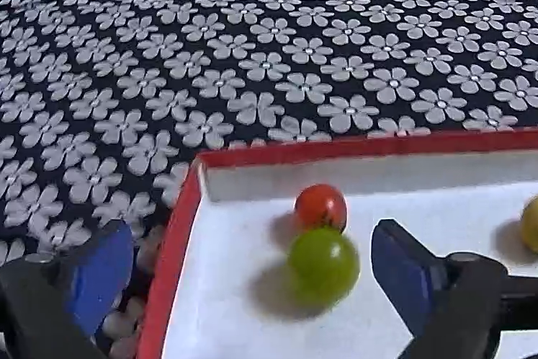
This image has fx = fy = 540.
width of the green tomato at column 324, row 259 in scene - 3.0cm
the green tomato at column 324, row 259–the red-rimmed white tray at column 224, row 315 distance - 5.3cm
